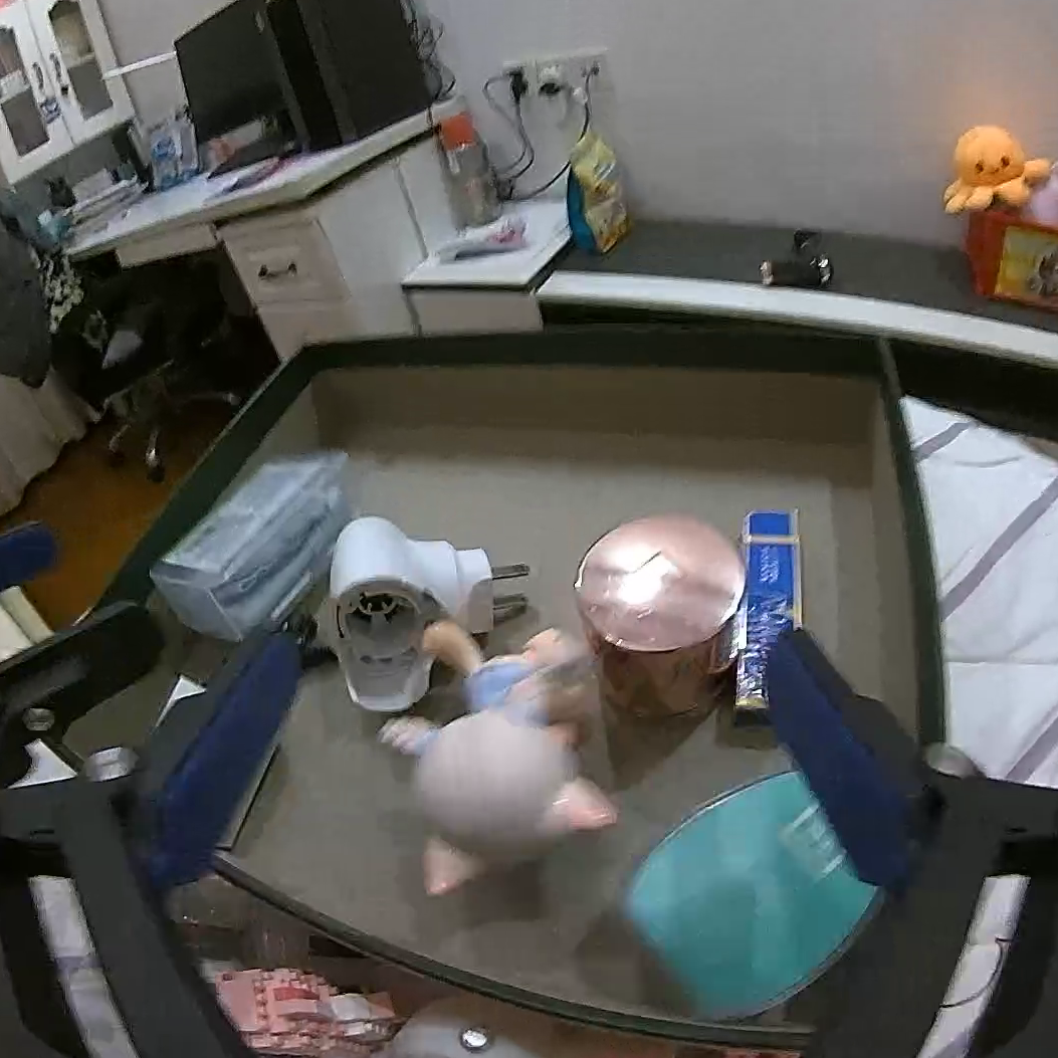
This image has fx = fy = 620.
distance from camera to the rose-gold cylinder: 16.0 cm
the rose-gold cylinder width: 3.9 cm
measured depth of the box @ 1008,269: 76.9 cm
